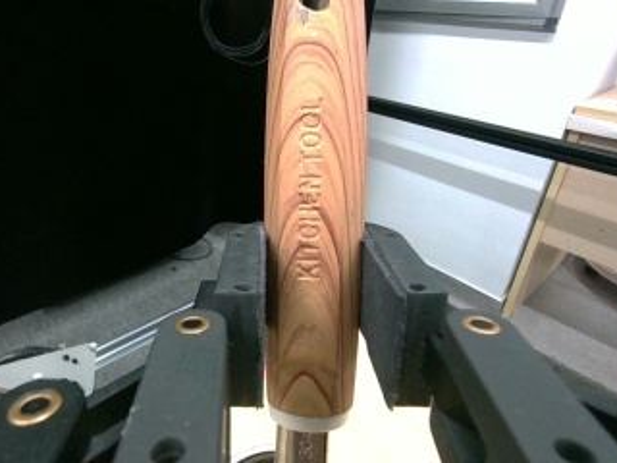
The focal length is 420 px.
1. Find the distance between pixel 492,27 and the camera. Report lengths in meters. No need to be exact. Just the number.
1.2
2. how far apart pixel 6,47 and pixel 421,68
Report lengths in meters. No need to be exact. Just the number.
1.2
3. Distance, pixel 571,80 to pixel 243,49? Report lengths in meters. No need to be exact. Just the number.
1.0
4. Is it pixel 376,409 or pixel 243,49 that's farther from the camera?
pixel 243,49
